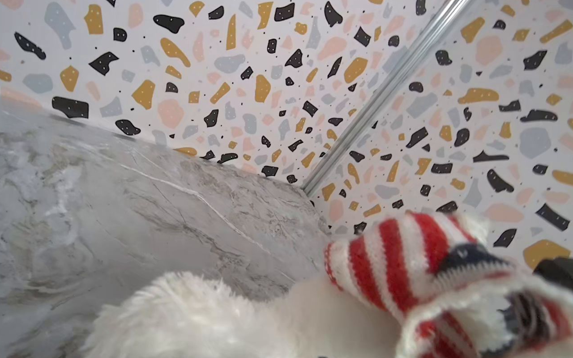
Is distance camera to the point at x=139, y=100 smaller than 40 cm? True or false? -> false
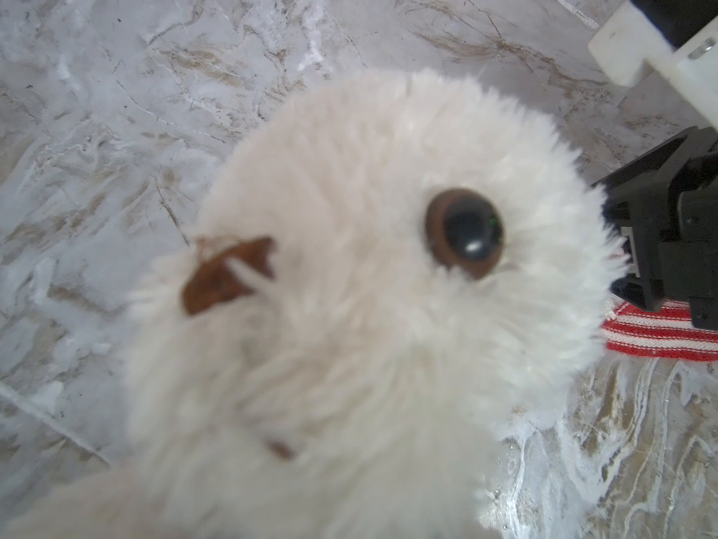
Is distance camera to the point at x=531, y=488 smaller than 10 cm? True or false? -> false
